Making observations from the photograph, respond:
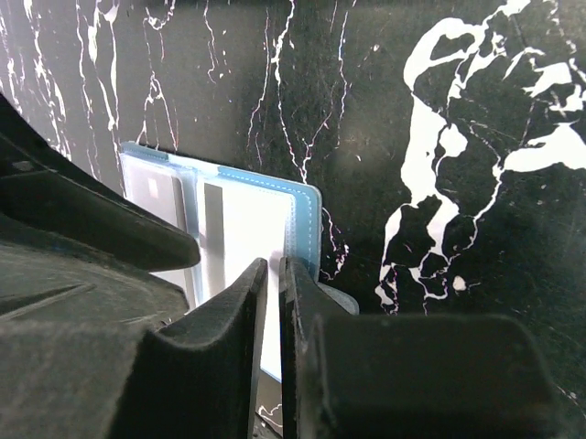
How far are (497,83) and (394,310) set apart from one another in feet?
0.259

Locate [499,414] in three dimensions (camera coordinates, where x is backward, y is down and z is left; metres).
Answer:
(-0.029, 0.016, -0.017)

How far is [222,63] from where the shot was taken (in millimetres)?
151

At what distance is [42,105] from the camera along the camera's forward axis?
1.030 feet

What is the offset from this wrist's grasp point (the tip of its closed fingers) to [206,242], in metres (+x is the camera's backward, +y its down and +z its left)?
(-0.041, -0.006, 0.038)

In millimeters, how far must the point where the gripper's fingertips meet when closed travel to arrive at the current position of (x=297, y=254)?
10

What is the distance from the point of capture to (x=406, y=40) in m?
0.100

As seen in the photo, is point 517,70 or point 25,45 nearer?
point 517,70

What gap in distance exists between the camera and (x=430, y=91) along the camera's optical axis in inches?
3.92

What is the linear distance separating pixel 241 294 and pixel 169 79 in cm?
13.0

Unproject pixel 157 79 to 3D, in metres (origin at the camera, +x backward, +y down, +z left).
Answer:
(-0.186, -0.075, 0.070)

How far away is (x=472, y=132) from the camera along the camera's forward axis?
0.096m

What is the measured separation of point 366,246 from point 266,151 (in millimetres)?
56

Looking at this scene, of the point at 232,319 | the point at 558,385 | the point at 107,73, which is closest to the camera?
the point at 558,385

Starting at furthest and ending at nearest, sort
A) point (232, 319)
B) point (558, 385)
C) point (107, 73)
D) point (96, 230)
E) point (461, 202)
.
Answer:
point (107, 73) → point (96, 230) → point (461, 202) → point (232, 319) → point (558, 385)

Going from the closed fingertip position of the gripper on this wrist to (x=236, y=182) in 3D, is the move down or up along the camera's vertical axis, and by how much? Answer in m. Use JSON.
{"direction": "up", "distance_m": 0.035}

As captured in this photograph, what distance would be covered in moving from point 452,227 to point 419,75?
0.045 meters

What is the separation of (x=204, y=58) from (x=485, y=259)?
0.448ft

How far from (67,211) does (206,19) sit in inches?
3.96

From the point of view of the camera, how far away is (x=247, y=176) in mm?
159

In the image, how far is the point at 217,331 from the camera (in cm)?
7.1

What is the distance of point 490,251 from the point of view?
0.101 meters

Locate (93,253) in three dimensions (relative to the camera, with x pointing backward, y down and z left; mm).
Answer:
(-128, 11, 72)

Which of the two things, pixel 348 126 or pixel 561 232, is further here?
pixel 348 126

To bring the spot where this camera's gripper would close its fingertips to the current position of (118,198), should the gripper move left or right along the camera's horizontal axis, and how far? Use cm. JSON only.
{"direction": "left", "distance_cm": 7.0}

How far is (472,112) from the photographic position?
0.094 m

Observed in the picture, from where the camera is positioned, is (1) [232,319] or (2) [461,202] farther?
(2) [461,202]
